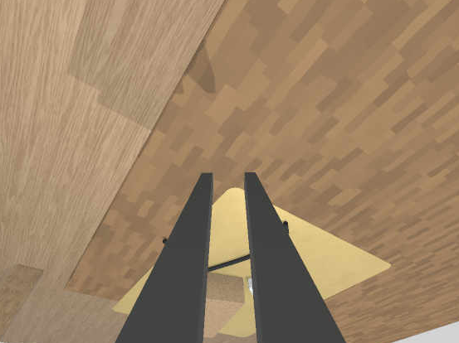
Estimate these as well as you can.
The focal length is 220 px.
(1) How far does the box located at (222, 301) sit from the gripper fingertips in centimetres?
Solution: 30.6cm
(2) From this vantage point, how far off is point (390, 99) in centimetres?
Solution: 21.0cm
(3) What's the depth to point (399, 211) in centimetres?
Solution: 30.6cm
